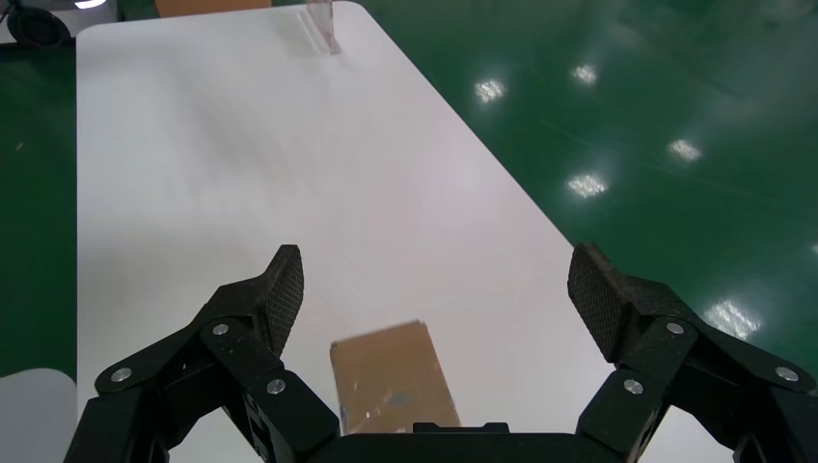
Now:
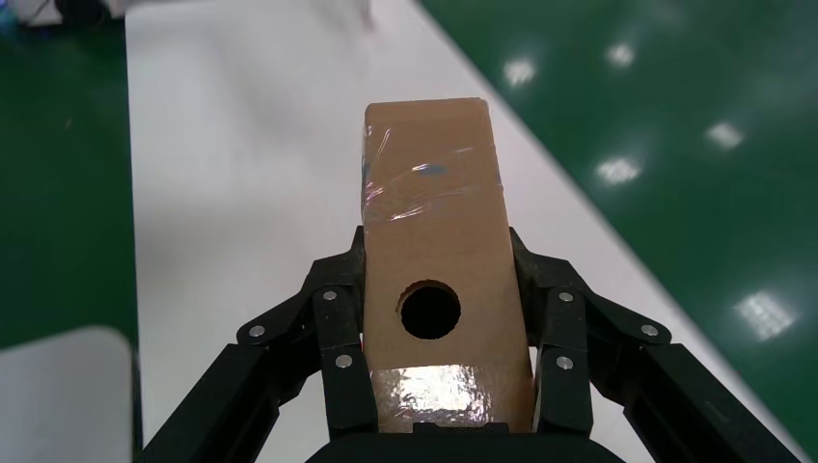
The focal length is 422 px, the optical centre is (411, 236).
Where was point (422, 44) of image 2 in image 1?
[387, 65]
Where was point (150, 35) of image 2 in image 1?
[103, 58]
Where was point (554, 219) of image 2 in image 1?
[521, 240]
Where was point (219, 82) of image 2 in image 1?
[175, 106]
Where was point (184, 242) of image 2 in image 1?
[134, 276]
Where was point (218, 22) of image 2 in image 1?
[176, 44]
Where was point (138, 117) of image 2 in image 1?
[87, 143]
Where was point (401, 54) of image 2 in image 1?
[365, 75]
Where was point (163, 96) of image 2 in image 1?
[115, 121]
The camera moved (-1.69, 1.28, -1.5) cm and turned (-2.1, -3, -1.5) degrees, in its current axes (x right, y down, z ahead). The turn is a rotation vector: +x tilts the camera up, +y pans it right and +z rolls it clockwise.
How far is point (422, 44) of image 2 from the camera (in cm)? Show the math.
Match in image 1: (387, 65)
Lens distortion: small
Without the rotation = (387, 65) rotated by (2.1, 3, 1.5) degrees = (414, 47)
Shift in x = 414 − 422 = -8 px, too small to triangulate
Depth ≈ 76.6 cm
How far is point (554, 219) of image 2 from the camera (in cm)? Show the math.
Match in image 1: (521, 240)
Lens distortion: small
Without the rotation = (521, 240) rotated by (2.1, 3, 1.5) degrees = (545, 228)
Shift in x = 545 − 554 = -9 px, too small to triangulate
Depth ≈ 55.8 cm
